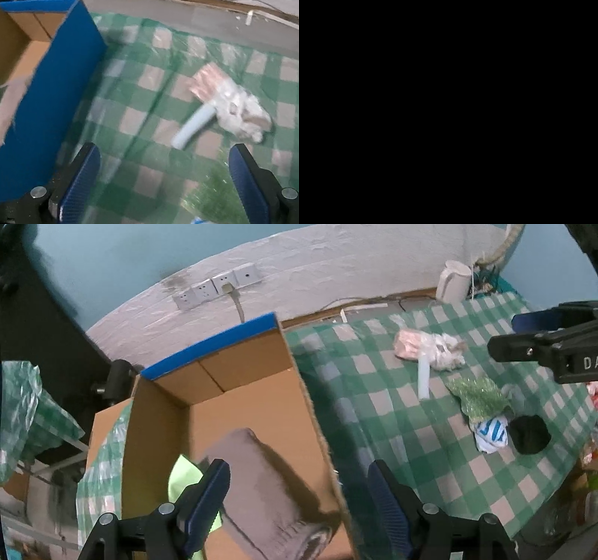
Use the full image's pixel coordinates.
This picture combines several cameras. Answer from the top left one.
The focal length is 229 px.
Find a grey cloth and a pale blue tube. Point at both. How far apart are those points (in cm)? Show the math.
Grey cloth: pixel (3, 116), depth ≈ 28.4 cm
Pale blue tube: pixel (196, 124), depth ≈ 27.4 cm
Offset across the image ≈ 28.3 cm
Depth offset = 28.4 − 27.4 = 1.0 cm
Straight-line distance = √(offset across the image² + depth offset²) = √(28.3² + 1.0²) = 28.3 cm
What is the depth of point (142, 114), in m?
0.298
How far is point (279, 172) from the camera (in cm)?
25.8
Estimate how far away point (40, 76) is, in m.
0.231
